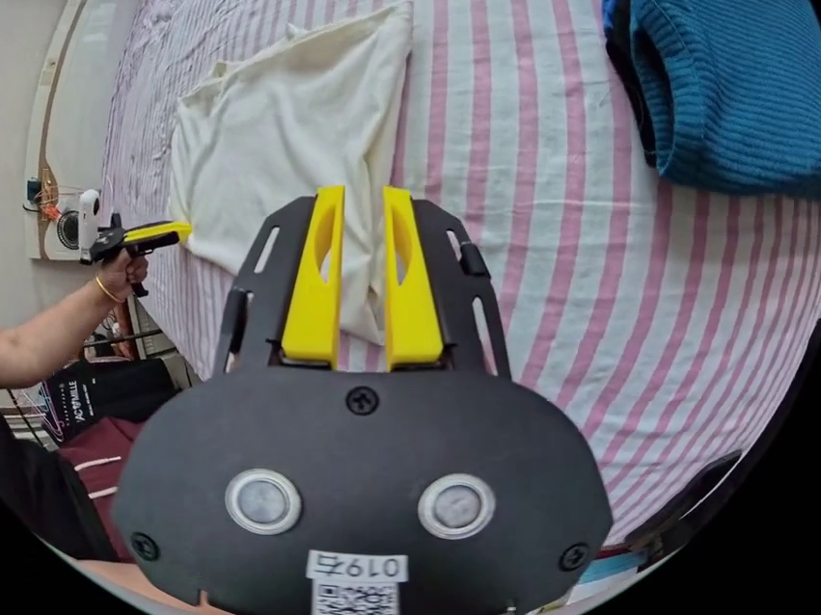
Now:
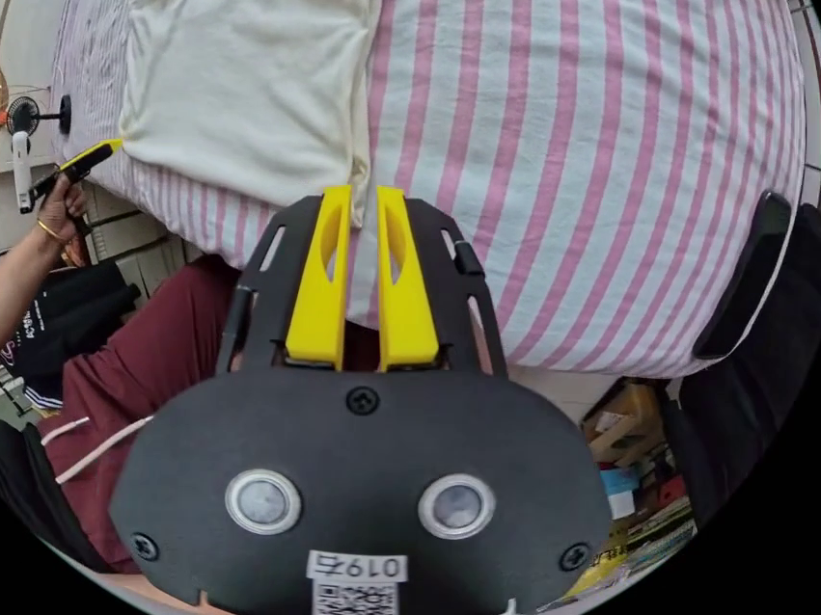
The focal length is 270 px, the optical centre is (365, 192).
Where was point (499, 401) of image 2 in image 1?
on the gripper
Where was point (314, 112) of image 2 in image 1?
hidden
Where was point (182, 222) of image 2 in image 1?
hidden
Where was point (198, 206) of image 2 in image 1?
hidden
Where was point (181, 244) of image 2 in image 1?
hidden
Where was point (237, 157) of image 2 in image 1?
hidden
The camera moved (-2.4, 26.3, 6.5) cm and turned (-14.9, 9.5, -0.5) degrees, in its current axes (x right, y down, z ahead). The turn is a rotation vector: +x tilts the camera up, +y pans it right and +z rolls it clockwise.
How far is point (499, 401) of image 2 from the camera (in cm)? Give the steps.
In image 1: it moves with the camera, so can't triangulate
Estimated depth ≈ 4.2 cm
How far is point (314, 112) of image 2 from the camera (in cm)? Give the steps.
In image 1: hidden, so can't triangulate
Estimated depth ≈ 21.4 cm
